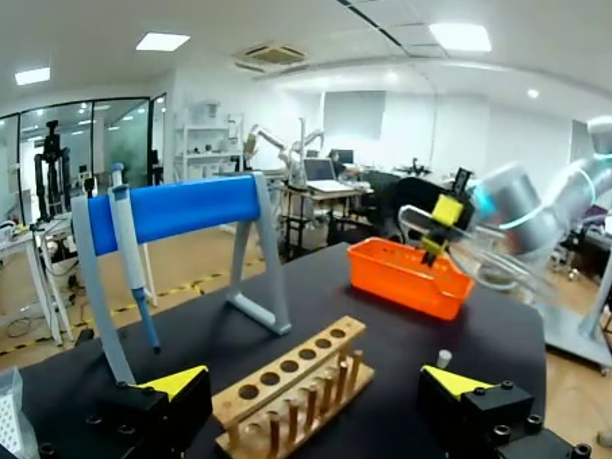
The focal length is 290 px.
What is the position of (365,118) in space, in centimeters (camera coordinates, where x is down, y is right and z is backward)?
(-235.8, 121.3, -561.3)

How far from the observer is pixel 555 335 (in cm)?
140.0

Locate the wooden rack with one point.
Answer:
[291,394]

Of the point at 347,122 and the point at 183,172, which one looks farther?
the point at 347,122

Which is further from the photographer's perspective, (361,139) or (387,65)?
(361,139)

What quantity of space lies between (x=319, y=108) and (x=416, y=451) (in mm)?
6858

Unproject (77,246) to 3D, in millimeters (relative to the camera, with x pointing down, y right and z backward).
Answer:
(9, -256, -248)

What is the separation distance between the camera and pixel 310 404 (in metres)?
0.279

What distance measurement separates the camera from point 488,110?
12.872ft

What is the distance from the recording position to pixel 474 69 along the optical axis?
2914 millimetres

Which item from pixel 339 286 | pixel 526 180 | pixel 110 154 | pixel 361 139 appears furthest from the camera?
pixel 361 139

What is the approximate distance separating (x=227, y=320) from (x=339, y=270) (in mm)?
354

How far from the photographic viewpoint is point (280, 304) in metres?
0.481

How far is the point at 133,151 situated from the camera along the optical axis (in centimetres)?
487.8

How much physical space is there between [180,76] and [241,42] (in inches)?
56.12

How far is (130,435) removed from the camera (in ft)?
0.161

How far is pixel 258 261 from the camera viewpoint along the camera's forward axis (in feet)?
8.987

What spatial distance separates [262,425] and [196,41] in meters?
4.133
